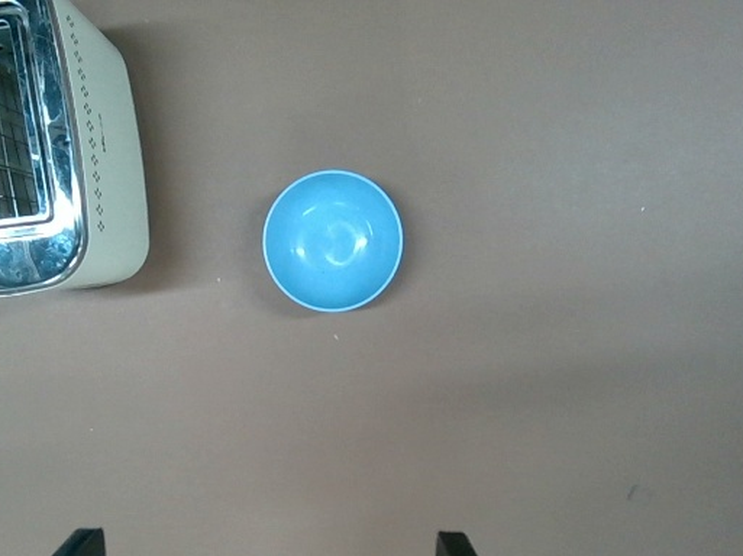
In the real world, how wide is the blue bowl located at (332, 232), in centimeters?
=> 13.5 centimeters.
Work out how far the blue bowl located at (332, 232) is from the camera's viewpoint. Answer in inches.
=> 22.5 inches.
